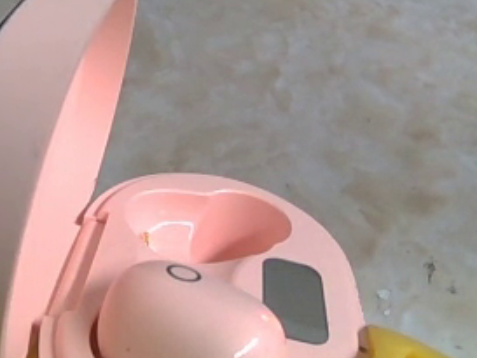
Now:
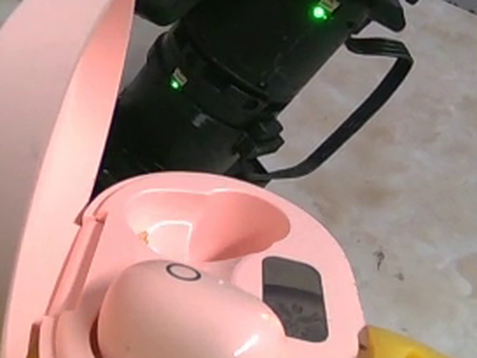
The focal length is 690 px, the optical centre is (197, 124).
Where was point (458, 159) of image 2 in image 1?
out of view
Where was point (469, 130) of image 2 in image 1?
out of view
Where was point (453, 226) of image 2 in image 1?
out of view
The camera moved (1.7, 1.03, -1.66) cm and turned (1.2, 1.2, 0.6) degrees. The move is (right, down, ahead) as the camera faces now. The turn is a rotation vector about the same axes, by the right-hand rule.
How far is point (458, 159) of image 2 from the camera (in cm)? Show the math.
Same point in image 1: out of view, so can't triangulate
Depth ≈ 50.0 cm
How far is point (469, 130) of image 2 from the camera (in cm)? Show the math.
Same point in image 1: out of view, so can't triangulate
Depth ≈ 53.3 cm
